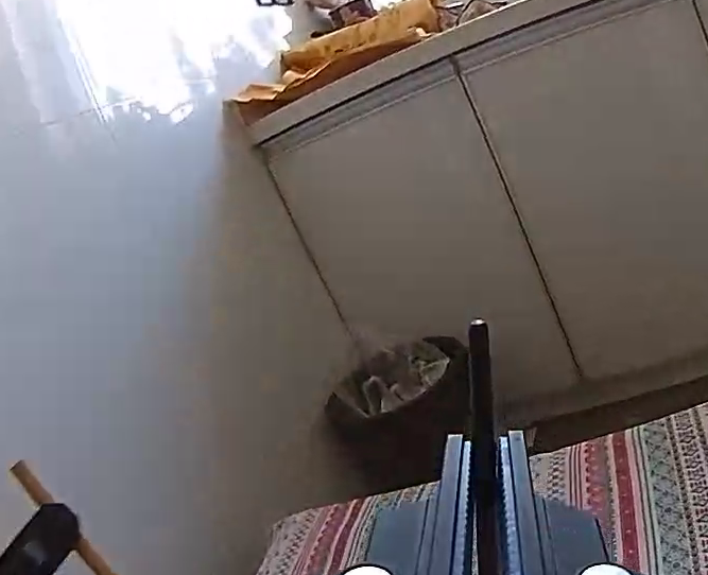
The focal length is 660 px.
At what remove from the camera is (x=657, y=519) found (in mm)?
496

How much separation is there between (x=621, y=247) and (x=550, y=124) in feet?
0.808

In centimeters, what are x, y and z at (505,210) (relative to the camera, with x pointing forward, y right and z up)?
(109.5, 25.8, 13.3)

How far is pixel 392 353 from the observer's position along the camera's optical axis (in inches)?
47.26

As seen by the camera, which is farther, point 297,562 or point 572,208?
point 572,208

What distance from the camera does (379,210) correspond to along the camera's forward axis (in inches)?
46.26

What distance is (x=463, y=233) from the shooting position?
3.729 feet

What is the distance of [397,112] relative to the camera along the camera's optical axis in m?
1.091

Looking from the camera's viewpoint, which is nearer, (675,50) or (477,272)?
(675,50)

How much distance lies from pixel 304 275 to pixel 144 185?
39.6 cm

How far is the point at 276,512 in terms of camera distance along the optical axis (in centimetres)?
94.4

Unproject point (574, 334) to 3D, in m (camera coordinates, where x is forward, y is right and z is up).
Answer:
(1.145, 0.401, -0.087)

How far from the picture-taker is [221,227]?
41.53 inches

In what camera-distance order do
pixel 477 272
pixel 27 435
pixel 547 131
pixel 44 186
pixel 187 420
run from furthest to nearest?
1. pixel 477 272
2. pixel 547 131
3. pixel 187 420
4. pixel 44 186
5. pixel 27 435

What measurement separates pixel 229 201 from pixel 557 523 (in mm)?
1045

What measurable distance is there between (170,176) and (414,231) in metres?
0.444

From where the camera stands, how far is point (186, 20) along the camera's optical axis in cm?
110.9

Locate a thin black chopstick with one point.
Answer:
[481,380]
